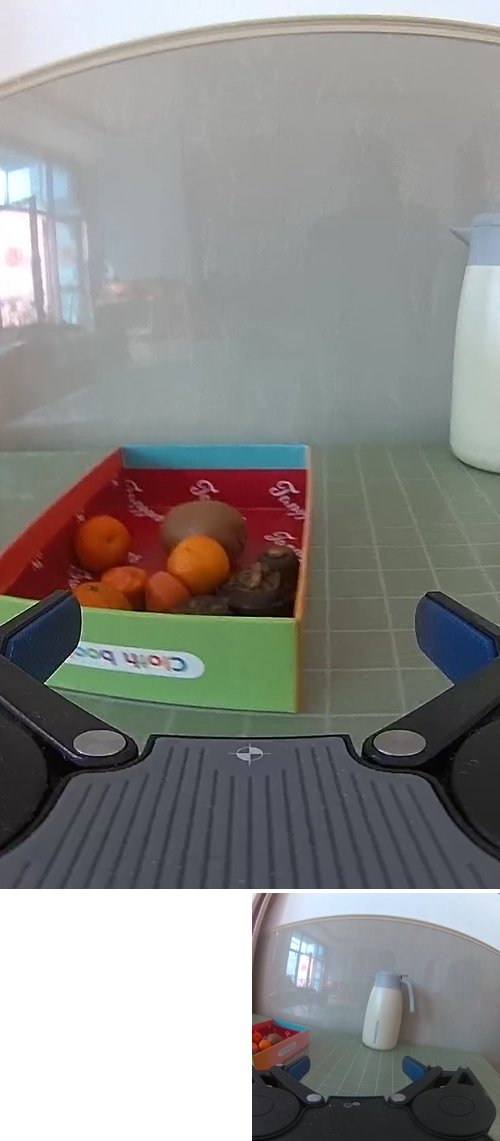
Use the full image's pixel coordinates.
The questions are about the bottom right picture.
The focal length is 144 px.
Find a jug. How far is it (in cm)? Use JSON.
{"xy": [384, 1015], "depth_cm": 44.8}
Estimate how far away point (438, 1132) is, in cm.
3.3
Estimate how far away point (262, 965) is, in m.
0.680
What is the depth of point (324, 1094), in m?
0.244
